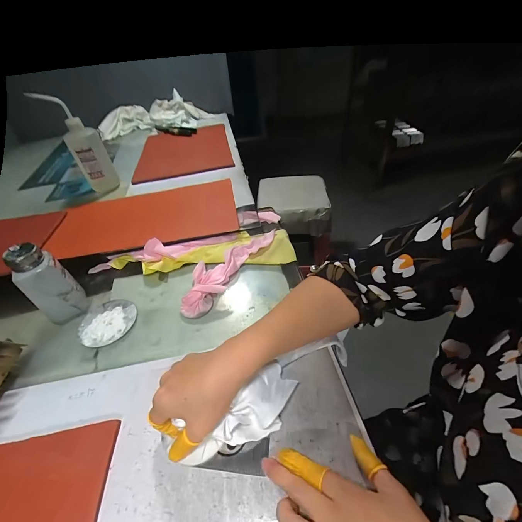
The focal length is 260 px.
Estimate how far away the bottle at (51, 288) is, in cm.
39.3
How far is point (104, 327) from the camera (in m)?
0.41
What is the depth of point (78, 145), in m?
0.61
